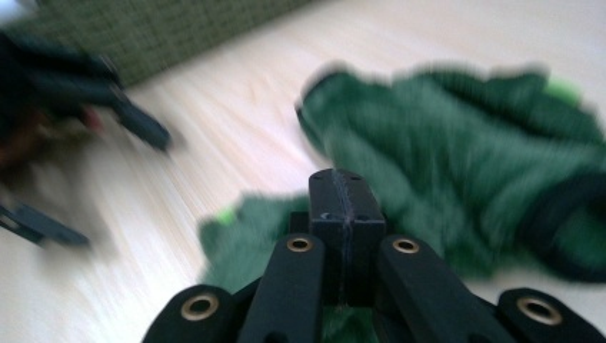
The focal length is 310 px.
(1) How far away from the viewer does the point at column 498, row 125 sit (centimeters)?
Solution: 17.4 cm
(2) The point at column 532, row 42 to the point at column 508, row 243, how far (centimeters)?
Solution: 22.5 cm
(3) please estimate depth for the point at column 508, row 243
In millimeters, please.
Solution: 125 mm
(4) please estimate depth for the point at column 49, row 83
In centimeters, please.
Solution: 18.8 cm
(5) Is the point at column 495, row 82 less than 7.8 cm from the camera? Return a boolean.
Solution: False
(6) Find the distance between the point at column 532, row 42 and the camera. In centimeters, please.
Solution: 26.1 cm
